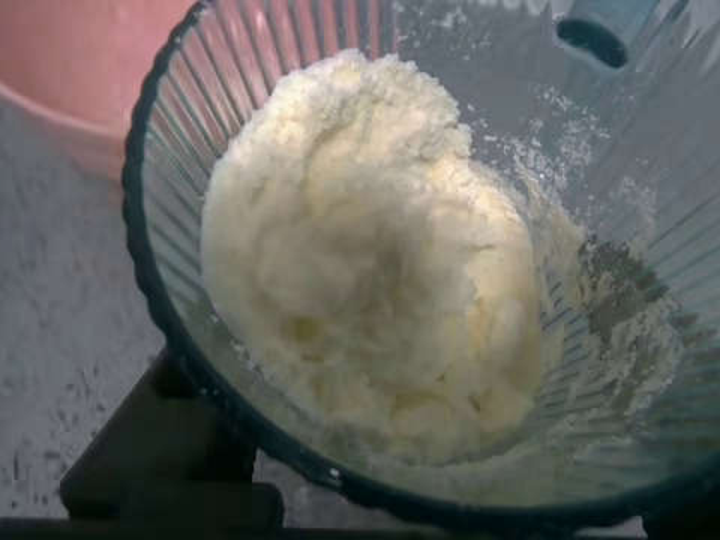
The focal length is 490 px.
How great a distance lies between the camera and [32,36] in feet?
0.71

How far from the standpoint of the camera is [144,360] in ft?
0.65

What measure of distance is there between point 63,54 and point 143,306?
0.408 ft

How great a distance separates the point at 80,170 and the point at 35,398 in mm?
108

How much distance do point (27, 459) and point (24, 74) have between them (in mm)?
153

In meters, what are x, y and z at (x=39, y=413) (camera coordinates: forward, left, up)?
(0.184, 0.116, -0.052)

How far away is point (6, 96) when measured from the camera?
0.521 ft

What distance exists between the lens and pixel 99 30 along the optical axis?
0.24 meters

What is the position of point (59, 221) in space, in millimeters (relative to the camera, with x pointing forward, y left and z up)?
(222, 132, 21)

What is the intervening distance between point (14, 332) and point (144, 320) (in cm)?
4.7

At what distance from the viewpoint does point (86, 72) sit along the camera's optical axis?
240 mm

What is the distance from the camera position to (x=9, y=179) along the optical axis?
8.99 inches

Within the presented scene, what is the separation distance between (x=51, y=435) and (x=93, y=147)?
0.10 m

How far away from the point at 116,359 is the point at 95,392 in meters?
0.01

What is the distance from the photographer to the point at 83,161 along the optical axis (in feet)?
0.62

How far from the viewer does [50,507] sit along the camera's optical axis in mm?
170

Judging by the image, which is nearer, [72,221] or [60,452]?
[60,452]

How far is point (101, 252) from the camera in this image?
218 millimetres

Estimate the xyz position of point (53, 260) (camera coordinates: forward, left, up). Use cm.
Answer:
(21.3, 12.9, 0.4)

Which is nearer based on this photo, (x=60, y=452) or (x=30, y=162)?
(x=60, y=452)
